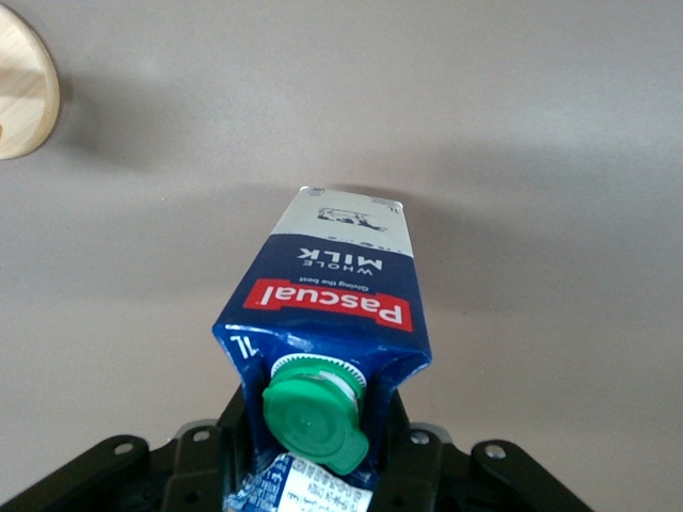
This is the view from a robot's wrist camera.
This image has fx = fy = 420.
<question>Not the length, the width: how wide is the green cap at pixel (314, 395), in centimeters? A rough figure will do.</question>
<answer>3 centimeters</answer>
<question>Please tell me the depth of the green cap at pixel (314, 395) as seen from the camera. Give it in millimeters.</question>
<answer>117 millimeters</answer>
